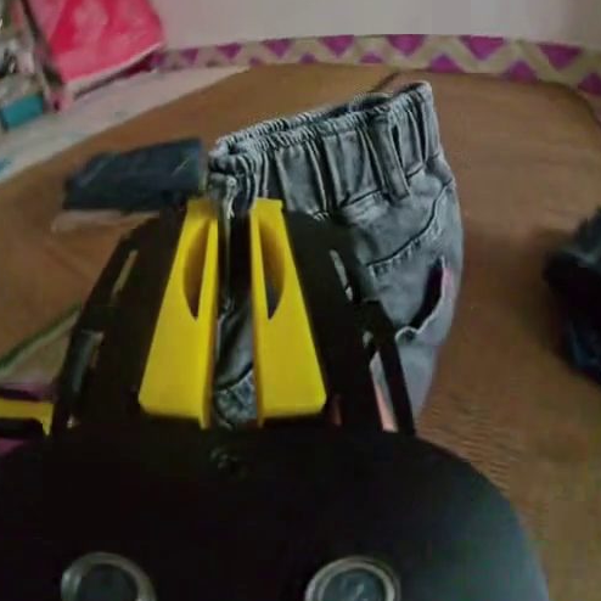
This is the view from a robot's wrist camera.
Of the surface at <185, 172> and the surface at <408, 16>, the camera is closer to the surface at <185, 172>.
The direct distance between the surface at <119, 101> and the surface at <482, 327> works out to 228.1 cm.
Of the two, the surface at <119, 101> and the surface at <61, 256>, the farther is the surface at <119, 101>.
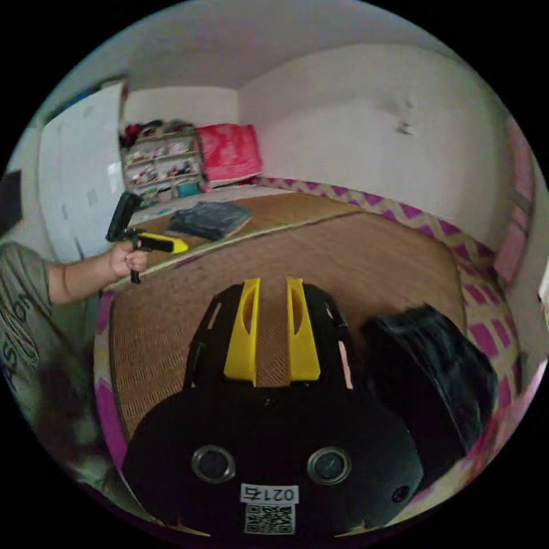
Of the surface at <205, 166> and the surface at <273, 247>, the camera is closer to the surface at <273, 247>.
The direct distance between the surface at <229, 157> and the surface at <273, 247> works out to 252.3 cm.
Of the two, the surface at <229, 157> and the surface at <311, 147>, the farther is the surface at <229, 157>.
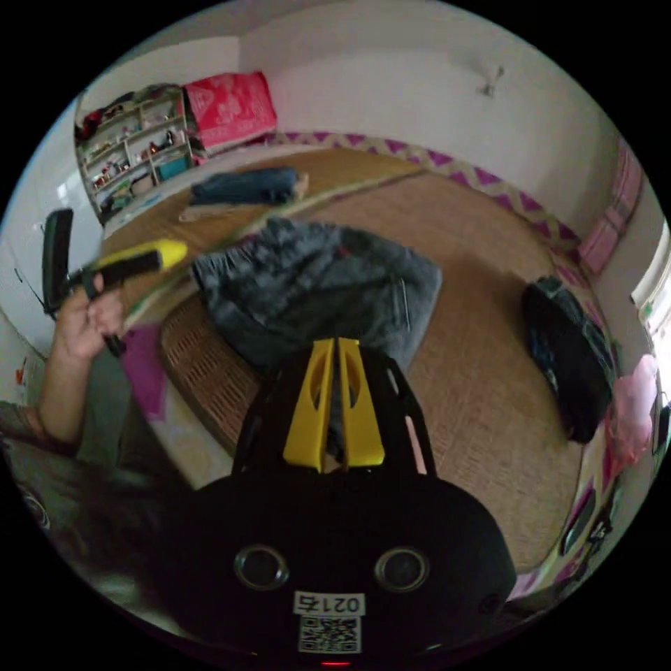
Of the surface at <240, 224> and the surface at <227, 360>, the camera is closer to the surface at <227, 360>.
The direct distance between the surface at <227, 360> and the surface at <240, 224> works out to 42.3 cm.
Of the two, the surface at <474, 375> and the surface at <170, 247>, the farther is the surface at <170, 247>.
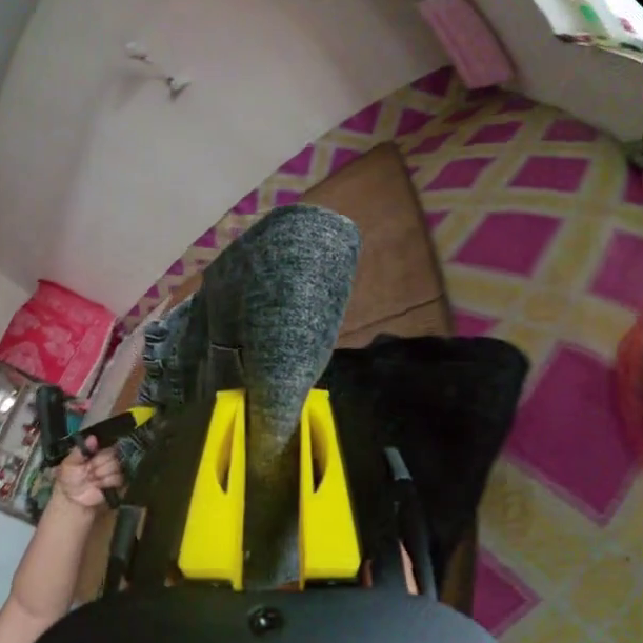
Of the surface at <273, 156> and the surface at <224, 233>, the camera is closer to the surface at <273, 156>.
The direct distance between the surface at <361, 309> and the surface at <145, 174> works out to 182.2 cm.
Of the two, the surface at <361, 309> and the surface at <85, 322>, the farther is the surface at <85, 322>.
